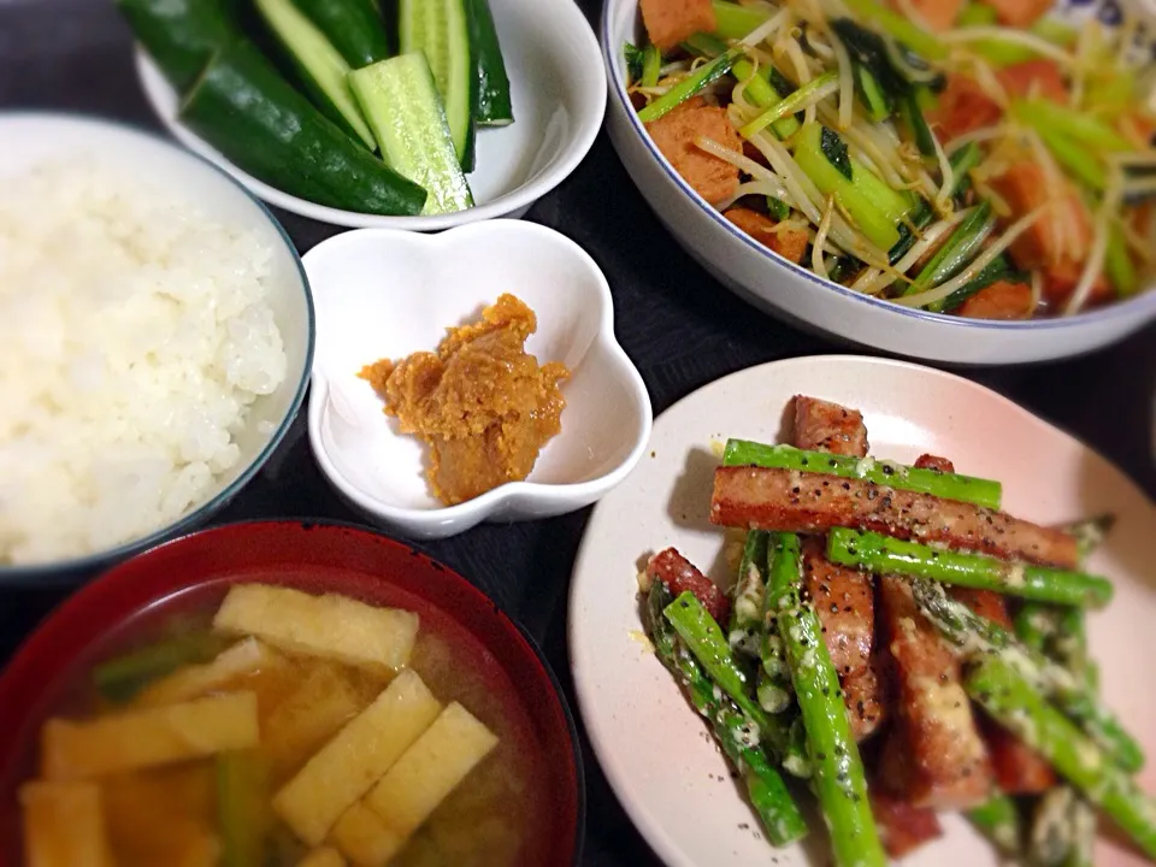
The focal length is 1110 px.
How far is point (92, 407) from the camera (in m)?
0.22
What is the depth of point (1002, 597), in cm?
24.5
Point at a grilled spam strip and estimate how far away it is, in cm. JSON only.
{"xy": [877, 513], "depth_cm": 25.5}
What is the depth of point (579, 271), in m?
0.28
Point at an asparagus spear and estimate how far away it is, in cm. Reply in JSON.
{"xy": [965, 568], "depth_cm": 24.7}
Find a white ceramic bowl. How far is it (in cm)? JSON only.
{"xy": [416, 317], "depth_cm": 28.0}
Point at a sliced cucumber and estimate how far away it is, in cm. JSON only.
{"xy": [289, 139], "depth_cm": 25.5}
